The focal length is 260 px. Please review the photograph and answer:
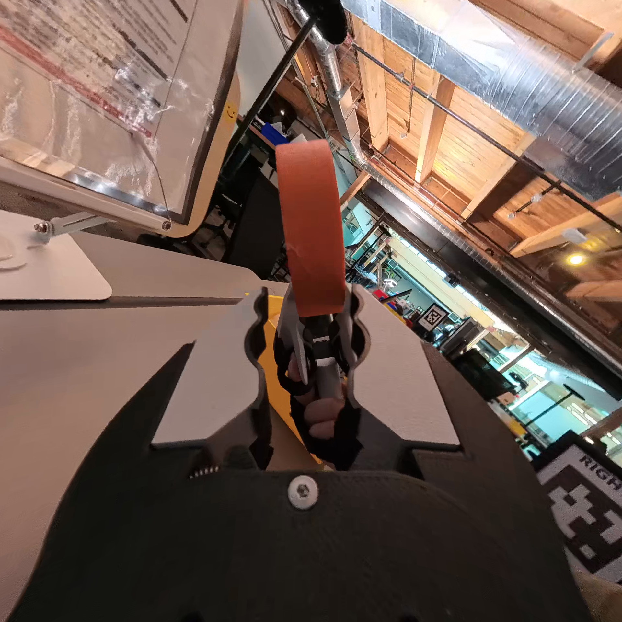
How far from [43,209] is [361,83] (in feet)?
16.621

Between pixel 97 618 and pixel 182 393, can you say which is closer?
pixel 97 618

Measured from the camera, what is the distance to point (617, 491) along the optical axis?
1.923ft

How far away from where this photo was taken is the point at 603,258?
3921mm

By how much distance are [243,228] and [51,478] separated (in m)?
0.898

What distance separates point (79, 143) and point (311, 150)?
0.241 meters

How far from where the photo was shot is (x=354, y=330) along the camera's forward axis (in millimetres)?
105

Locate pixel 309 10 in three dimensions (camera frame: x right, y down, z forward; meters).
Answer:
(-0.009, -1.791, 1.556)

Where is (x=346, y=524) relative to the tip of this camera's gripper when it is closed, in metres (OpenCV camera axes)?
(0.007, 0.052, -0.107)

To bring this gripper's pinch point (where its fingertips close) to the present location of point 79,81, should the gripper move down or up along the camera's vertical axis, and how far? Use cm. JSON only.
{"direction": "up", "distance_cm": 17.2}

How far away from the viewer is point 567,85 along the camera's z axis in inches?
67.00

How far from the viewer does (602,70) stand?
2162 mm

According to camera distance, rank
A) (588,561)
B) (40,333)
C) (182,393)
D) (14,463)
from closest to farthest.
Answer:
(182,393), (14,463), (40,333), (588,561)

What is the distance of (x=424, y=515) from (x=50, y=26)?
349 mm

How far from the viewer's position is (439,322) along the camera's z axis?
2.882m

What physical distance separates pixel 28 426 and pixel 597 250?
5895 mm

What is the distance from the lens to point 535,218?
4358mm

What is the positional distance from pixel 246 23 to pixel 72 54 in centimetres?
574.5

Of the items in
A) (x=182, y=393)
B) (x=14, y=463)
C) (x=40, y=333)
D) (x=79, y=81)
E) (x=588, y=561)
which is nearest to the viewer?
(x=182, y=393)

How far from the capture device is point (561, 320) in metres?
4.976

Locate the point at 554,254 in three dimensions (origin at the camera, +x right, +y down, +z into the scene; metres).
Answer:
(4.424, -1.026, 4.736)

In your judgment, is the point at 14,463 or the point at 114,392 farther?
the point at 114,392

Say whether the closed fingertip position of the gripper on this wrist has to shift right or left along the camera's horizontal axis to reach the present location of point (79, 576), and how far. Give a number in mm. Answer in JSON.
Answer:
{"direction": "left", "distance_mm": 38}

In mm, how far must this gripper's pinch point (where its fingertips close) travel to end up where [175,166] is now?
278

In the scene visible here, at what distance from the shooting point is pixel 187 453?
0.061 meters

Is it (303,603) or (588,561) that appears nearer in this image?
(303,603)

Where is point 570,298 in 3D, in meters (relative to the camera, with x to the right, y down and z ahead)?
(4.734, -0.227, 4.752)
